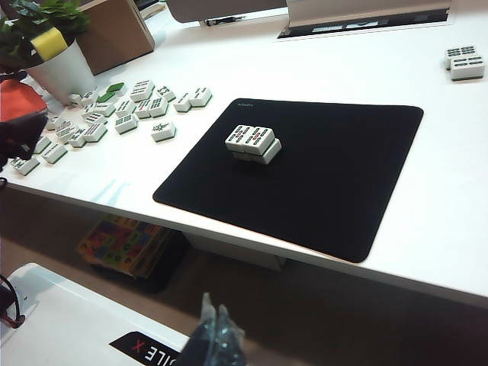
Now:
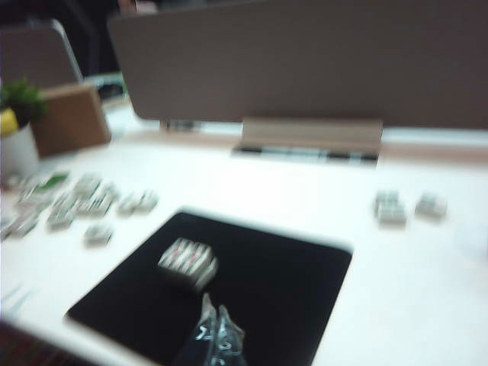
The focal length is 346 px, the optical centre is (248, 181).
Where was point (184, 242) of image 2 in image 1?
[245, 126]
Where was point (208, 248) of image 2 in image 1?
[269, 128]
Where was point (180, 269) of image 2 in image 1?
[247, 143]
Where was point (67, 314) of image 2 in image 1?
[152, 195]
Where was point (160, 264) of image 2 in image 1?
[227, 141]
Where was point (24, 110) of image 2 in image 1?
[68, 28]
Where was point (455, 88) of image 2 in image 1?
out of view
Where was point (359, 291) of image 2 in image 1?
[433, 144]
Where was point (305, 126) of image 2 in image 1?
out of view
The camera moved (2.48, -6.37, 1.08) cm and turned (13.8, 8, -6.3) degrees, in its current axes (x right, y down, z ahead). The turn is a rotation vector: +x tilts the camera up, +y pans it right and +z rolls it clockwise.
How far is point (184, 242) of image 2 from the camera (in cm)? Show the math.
Same point in image 1: (245, 126)
Lens distortion: small
With the camera's turn undone = (245, 126) rotated by (-13.8, -8, 6.3) degrees = (198, 207)
Disparity in y = 207 - 242 = -35 px
Pixels from centre = 207 - 181 = 26 px
Depth = (focal length · move down - pixels from centre · move ahead) / disparity = (346 · (-6.37) - 26 · 1.08) / (-35) = (-2204.02 - 28.08) / (-35) = -2232.1 / (-35) = 63.8 cm
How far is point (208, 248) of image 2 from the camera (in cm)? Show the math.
Same point in image 1: (269, 128)
Lens distortion: small
With the camera's turn undone = (269, 128) rotated by (-13.8, -8, 6.3) degrees = (222, 212)
Disparity in y = 212 - 248 = -36 px
Pixels from centre = 212 - 181 = 31 px
Depth = (focal length · move down - pixels from centre · move ahead) / disparity = (346 · (-6.37) - 31 · 1.08) / (-36) = (-2204.02 - 33.48) / (-36) = -2237.5 / (-36) = 62.2 cm
